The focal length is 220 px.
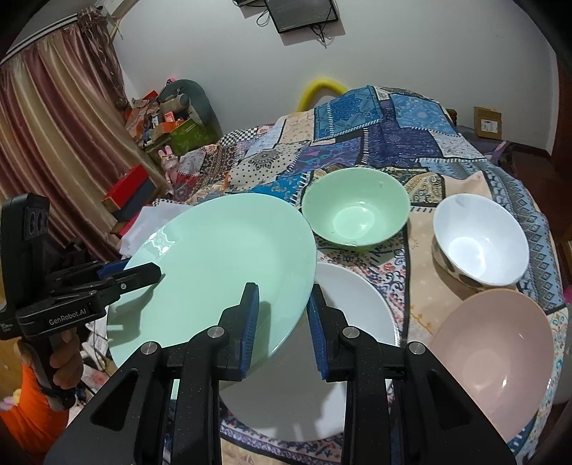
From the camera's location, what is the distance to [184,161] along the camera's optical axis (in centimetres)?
98.2

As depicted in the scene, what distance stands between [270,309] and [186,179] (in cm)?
106.3

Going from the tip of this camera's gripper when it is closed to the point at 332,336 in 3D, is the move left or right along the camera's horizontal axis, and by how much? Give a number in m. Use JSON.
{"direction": "right", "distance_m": 0.019}

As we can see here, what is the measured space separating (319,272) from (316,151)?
1.527 feet

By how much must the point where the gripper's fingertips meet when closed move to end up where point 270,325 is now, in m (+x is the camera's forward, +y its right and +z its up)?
(-0.016, -0.006, -0.011)

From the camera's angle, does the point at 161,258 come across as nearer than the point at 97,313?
No

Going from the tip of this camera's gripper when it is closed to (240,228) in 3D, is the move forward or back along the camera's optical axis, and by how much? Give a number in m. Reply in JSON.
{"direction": "forward", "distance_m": 0.046}

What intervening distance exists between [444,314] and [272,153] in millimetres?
626

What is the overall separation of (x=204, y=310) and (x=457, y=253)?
0.293 m

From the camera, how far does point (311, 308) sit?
104 mm

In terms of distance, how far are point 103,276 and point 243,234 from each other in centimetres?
15.5

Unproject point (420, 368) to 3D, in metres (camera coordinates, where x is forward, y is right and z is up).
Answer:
(0.053, 0.047, -0.044)

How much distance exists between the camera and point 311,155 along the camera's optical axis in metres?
0.585

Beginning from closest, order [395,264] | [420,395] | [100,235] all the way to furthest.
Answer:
[420,395]
[395,264]
[100,235]

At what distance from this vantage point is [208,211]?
0.199 meters

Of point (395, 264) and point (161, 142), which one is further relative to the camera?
point (161, 142)

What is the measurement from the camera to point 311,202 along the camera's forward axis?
310 mm

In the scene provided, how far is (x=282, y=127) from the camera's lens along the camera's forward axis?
821mm

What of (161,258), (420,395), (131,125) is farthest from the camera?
(131,125)

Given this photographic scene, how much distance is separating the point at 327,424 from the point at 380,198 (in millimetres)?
296

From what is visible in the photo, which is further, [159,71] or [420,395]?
[159,71]

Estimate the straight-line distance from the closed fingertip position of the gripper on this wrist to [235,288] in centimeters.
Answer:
3.5

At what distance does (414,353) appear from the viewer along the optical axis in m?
0.061

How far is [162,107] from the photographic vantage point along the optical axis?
1.403 meters

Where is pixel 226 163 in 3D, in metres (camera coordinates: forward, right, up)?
(1.022, -0.261, 0.365)

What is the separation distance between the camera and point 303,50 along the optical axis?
106.0cm

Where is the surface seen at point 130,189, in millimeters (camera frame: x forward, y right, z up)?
(938, -774, 248)
